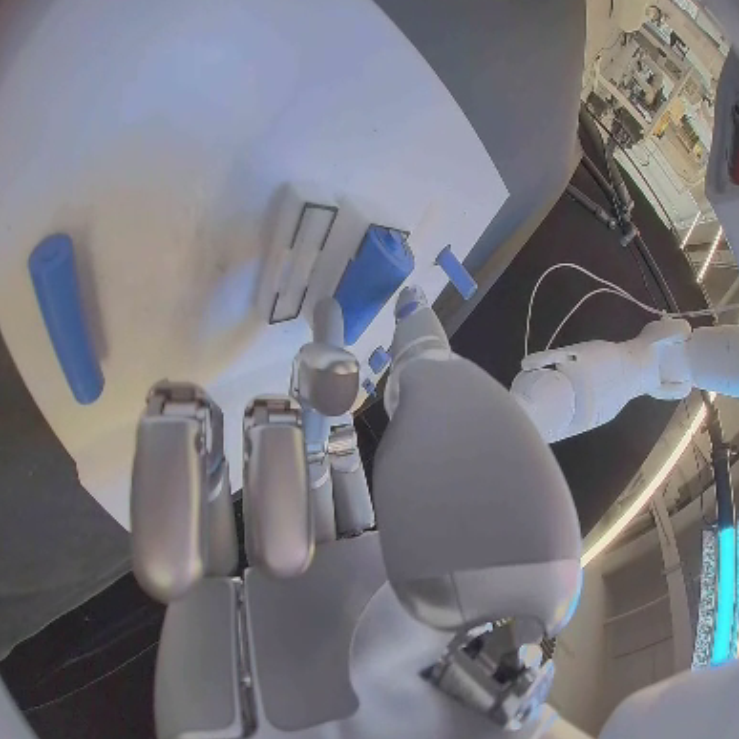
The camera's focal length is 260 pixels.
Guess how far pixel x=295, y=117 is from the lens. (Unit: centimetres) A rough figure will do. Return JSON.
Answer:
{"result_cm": 7}
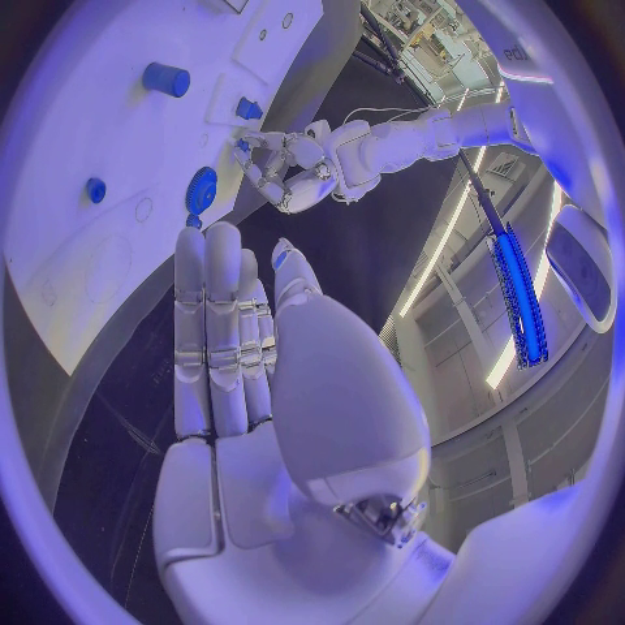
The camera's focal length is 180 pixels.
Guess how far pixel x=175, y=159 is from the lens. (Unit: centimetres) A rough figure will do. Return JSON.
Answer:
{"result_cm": 13}
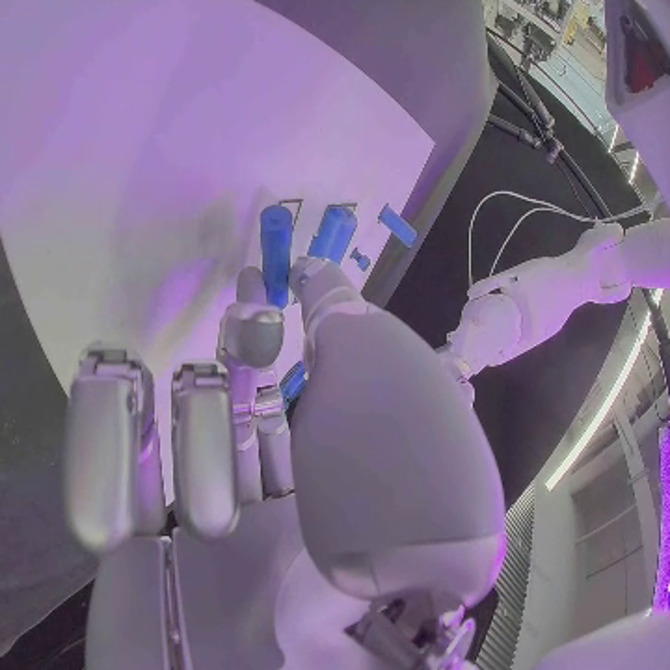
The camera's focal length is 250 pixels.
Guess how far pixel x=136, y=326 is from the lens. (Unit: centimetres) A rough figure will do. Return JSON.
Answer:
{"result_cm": 9}
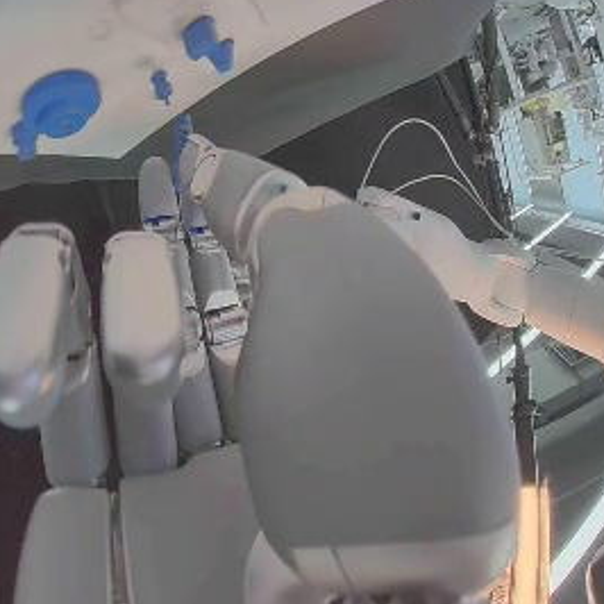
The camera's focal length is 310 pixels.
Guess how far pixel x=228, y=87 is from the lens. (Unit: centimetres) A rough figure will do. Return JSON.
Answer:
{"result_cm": 30}
